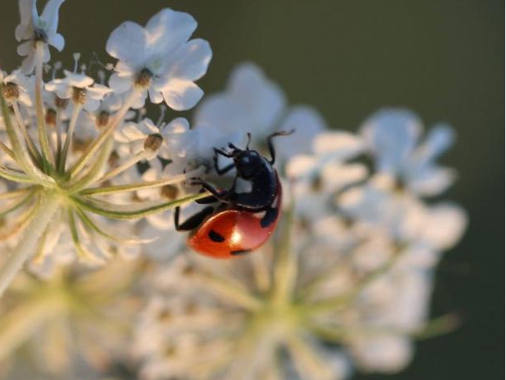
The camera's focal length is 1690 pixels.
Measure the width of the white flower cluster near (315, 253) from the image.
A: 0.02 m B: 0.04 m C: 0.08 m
A

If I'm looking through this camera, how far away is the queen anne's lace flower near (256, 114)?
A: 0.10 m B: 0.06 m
A

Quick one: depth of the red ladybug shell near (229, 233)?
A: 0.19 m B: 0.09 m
B

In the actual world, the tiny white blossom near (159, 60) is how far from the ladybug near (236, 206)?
0.01 m.

